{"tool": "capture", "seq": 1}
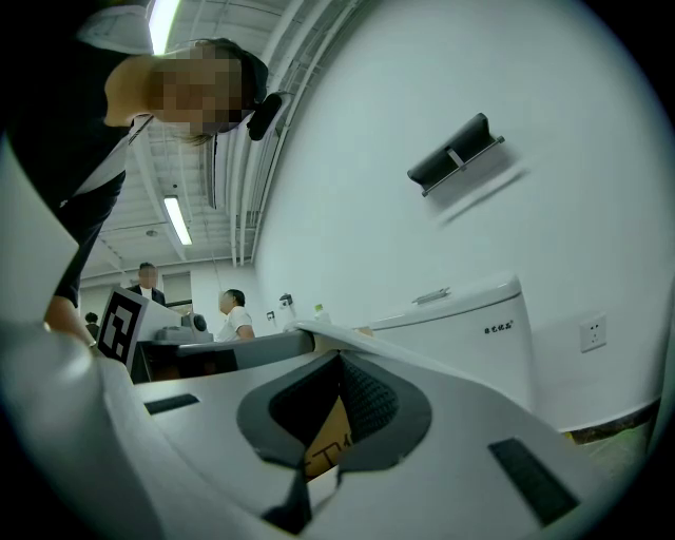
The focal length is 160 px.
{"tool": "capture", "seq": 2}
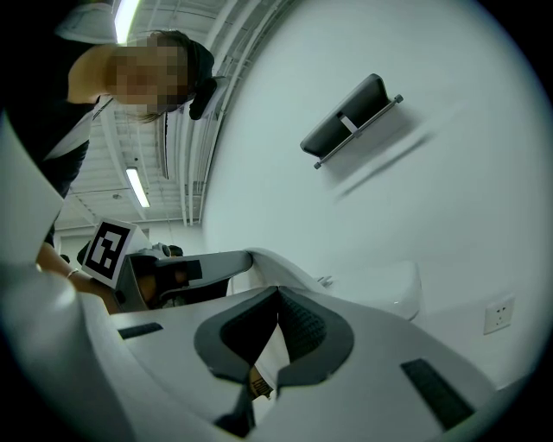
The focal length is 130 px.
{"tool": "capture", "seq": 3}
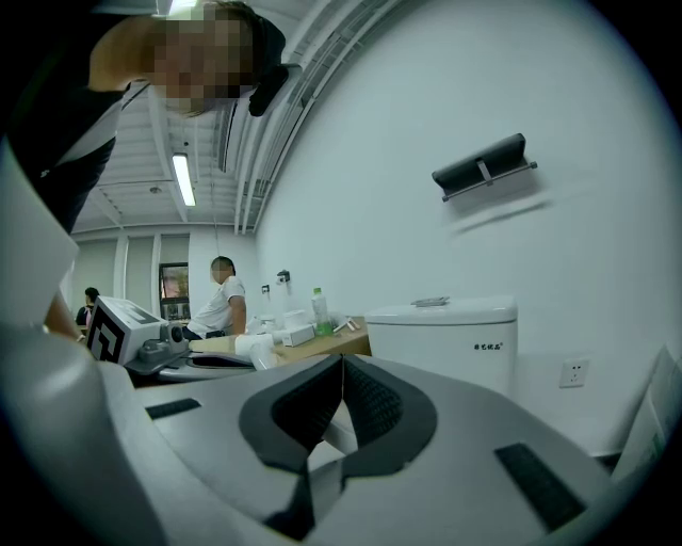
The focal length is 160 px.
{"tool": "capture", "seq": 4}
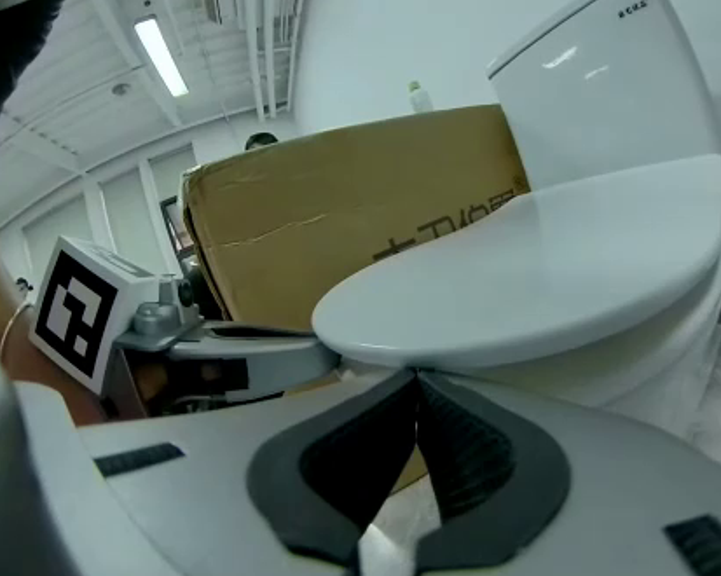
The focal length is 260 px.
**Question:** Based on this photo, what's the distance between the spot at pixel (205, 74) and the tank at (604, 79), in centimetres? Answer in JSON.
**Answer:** {"value_cm": 385.6}

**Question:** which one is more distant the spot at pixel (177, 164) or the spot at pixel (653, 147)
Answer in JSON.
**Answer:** {"value": "spot at pixel (177, 164)"}

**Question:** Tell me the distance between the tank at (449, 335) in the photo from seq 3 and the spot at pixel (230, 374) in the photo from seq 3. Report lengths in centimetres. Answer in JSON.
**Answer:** {"value_cm": 32.8}

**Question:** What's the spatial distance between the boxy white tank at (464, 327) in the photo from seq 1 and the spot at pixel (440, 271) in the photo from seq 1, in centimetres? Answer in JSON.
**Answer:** {"value_cm": 29.0}

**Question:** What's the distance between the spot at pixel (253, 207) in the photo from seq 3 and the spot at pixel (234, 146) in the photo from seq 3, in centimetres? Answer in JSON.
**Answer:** {"value_cm": 141.2}

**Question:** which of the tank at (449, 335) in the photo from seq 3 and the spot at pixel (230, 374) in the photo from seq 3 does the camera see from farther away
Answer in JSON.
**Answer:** {"value": "tank at (449, 335) in the photo from seq 3"}

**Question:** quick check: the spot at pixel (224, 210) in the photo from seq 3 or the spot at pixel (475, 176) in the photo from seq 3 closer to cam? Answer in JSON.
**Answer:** {"value": "spot at pixel (475, 176) in the photo from seq 3"}

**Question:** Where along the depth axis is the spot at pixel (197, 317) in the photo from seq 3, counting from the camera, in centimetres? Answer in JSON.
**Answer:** {"value_cm": 100.6}

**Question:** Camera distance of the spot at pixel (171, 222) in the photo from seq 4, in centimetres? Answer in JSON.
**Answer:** {"value_cm": 355.7}

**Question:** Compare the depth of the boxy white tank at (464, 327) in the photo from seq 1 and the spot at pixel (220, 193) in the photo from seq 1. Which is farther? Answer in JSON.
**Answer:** {"value": "spot at pixel (220, 193) in the photo from seq 1"}

